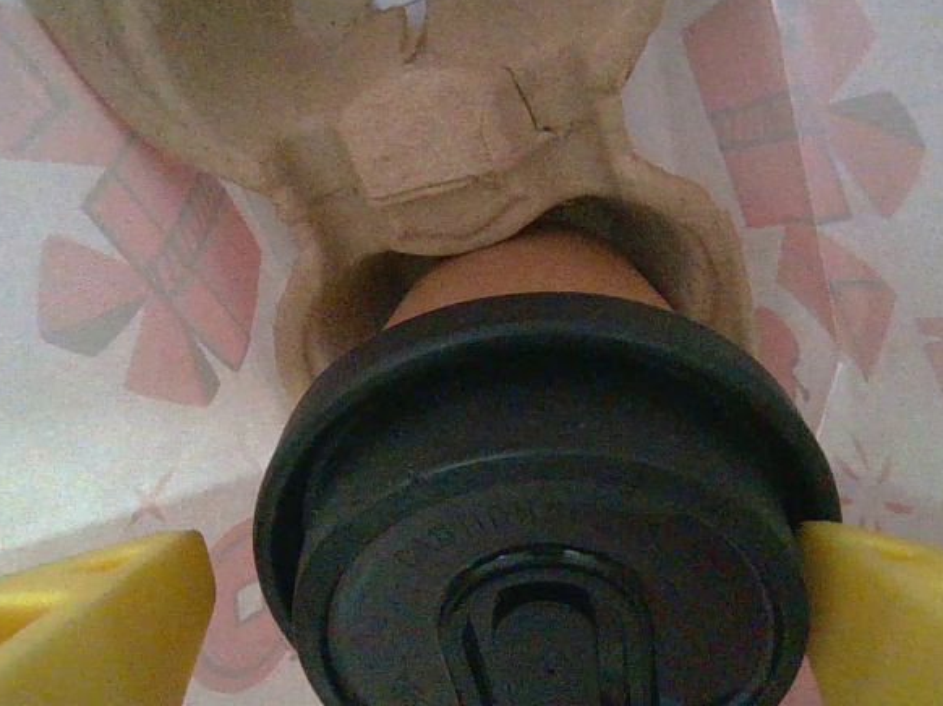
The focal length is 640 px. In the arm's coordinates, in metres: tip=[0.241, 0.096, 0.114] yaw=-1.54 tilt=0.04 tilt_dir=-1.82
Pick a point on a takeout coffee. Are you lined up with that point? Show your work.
Takeout coffee: at (543, 480)
Spot straight below the gripper: (501, 557)
Gap right in the image: about 0.005 m
Gap up in the image: about 0.021 m
Image right, in the arm's axes = (cos(yaw), sin(yaw)) = (cos(-1.54), sin(-1.54)) = (0.031, -1.000)
Image up, in the arm's axes = (-sin(yaw), cos(yaw)) = (1.000, 0.031)
Move = gap right * image right + gap up * image up = 0.005 * (0.031, -1.000) + 0.021 * (1.000, 0.031) = (0.021, -0.004) m
Target = tip + move = (0.241, 0.096) + (0.021, -0.004) = (0.262, 0.092) m
Length of the move = sqrt(0.021^2 + (-0.004)^2) = 0.021 m
Lined up (within 0.02 m)? 0.021 >= 0.02, so no
